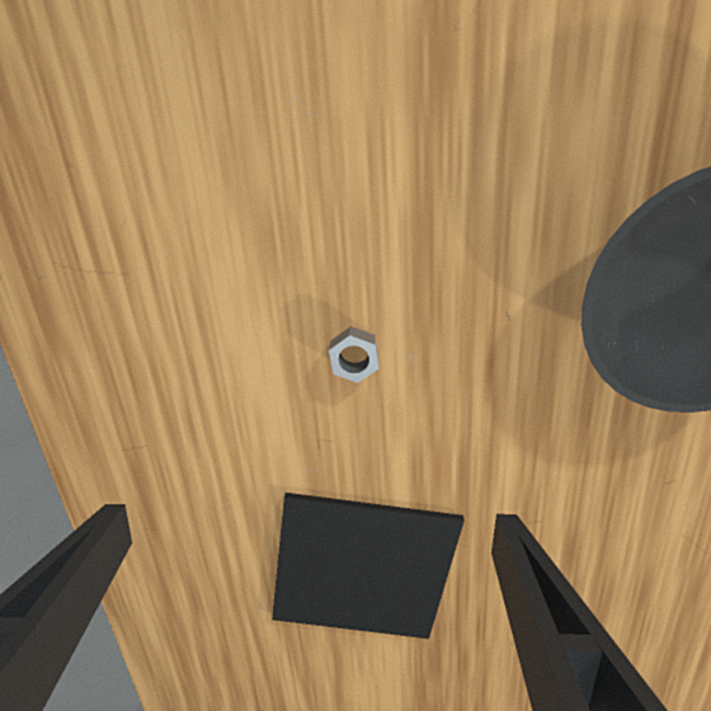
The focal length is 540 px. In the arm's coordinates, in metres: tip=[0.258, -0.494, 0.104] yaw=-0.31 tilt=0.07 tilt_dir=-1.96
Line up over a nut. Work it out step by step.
Nut: at (353, 367)
Going straight down, the gripper lands at: (340, 322)
Error right in the picture ≈ 0.005 m
Error up in the picture ≈ -0.015 m
Picture right, in the arm's axes = (cos(yaw), sin(yaw)) = (cos(-0.31), sin(-0.31)) = (0.952, -0.305)
Picture up, in the arm's axes = (-sin(yaw), cos(yaw)) = (0.305, 0.952)
Move = error right · picture right + error up · picture up = 0.005 · (0.952, -0.305) + (-0.015) · (0.305, 0.952) = (0.000, -0.016) m
New position = tip + move = (0.258, -0.494) + (0.000, -0.016) = (0.258, -0.510) m
Distance to move = √(0.000² + (-0.016)²) = 0.016 m
Lined up to begin with (within 0.02 m)? 0.016 < 0.02, so yes
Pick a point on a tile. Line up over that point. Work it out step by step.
Tile: at (362, 565)
Going straight down, the gripper lands at: (340, 322)
Error right in the picture ≈ 0.009 m
Error up in the picture ≈ -0.114 m
Picture right, in the arm's axes = (cos(yaw), sin(yaw)) = (cos(-0.31), sin(-0.31)) = (0.952, -0.305)
Picture up, in the arm's axes = (-sin(yaw), cos(yaw)) = (0.305, 0.952)
Move = error right · picture right + error up · picture up = 0.009 · (0.952, -0.305) + (-0.114) · (0.305, 0.952) = (-0.026, -0.111) m
New position = tip + move = (0.258, -0.494) + (-0.026, -0.111) = (0.232, -0.605) m
Distance to move = √((-0.026)² + (-0.111)²) = 0.114 m
Lined up to begin with (within 0.02 m)? 0.114 ≥ 0.02, so no
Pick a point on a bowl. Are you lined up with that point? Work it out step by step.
Bowl: at (655, 301)
Going straight down, the gripper lands at: (340, 322)
Error right in the picture ≈ 0.104 m
Error up in the picture ≈ 0.012 m
Picture right, in the arm's axes = (cos(yaw), sin(yaw)) = (cos(-0.31), sin(-0.31)) = (0.952, -0.305)
Picture up, in the arm's axes = (-sin(yaw), cos(yaw)) = (0.305, 0.952)
Move = error right · picture right + error up · picture up = 0.104 · (0.952, -0.305) + 0.012 · (0.305, 0.952) = (0.103, -0.020) m
New position = tip + move = (0.258, -0.494) + (0.103, -0.020) = (0.361, -0.514) m
Distance to move = √(0.103² + (-0.020)²) = 0.105 m
Lined up (within 0.02 m)? 0.105 ≥ 0.02, so no
